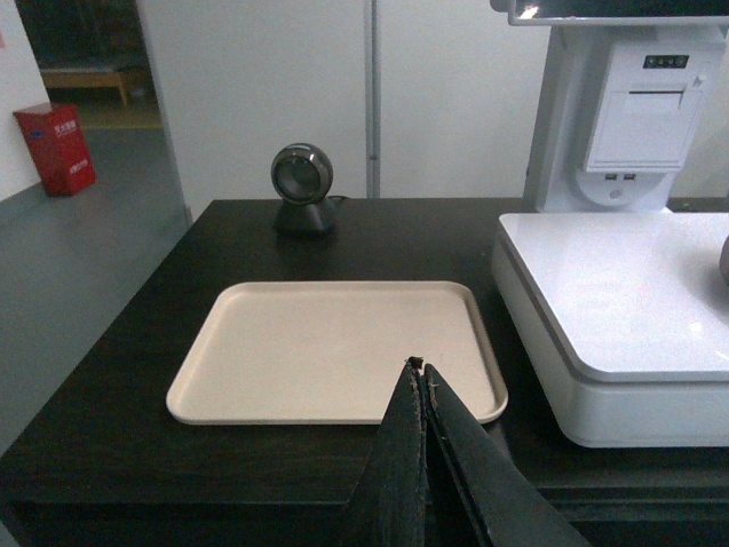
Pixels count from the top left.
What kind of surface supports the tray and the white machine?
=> A dark, black-brown tabletop.
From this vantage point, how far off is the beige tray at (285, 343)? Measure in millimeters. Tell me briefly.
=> Somewhere near 488 mm.
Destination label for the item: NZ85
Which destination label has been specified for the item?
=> The specified destination label is NZ85.
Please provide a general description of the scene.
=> A dark table holds an empty beige tray, a white machine with a flat platform, and a small round device on a dark stand. Pale panels stand behind the table, and a red box is visible on the floor to the left. The dark tips of a gripper extend into view from the bottom.
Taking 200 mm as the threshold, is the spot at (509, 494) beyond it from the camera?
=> no
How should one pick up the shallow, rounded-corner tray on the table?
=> Grip it gently by its rim.
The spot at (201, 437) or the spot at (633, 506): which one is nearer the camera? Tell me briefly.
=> I'd say the spot at (633, 506).
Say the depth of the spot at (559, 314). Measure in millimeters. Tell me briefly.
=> 372 mm, roughly.
